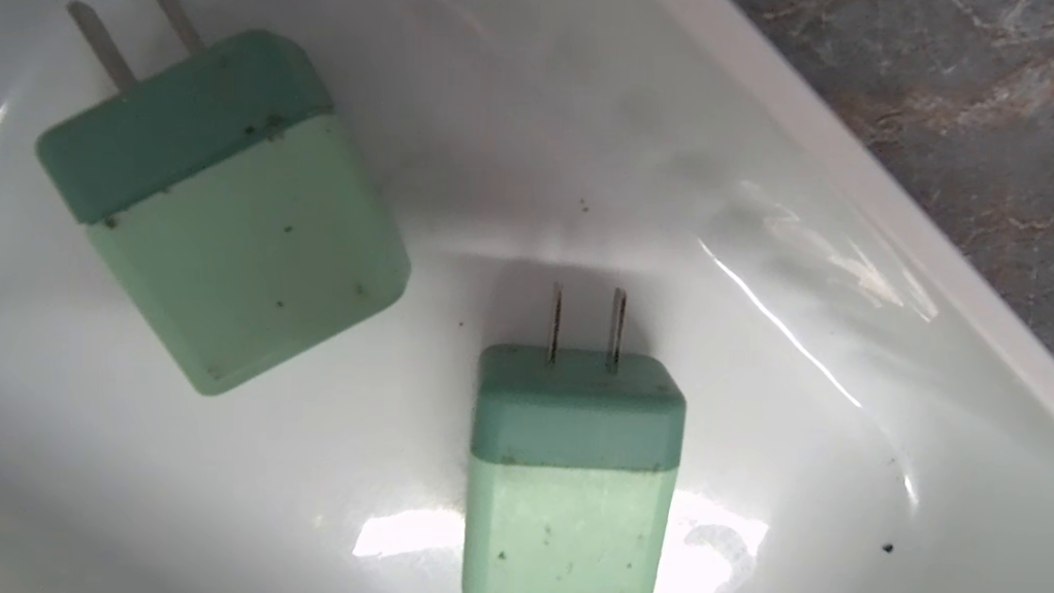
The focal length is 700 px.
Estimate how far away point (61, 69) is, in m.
0.13
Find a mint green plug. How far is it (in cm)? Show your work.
Position in the image: (215, 185)
Opposite edges: (86, 232), (331, 101)
Apparent span = √((331 - 86)² + (232 - 101)²) = 278 px
Physical span ≈ 4.2 cm
Distance = focal length · physical span / apparent span = 700 · 4.2 / 278 = 10.6 cm
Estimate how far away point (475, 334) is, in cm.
15.0
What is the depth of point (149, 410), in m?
0.14
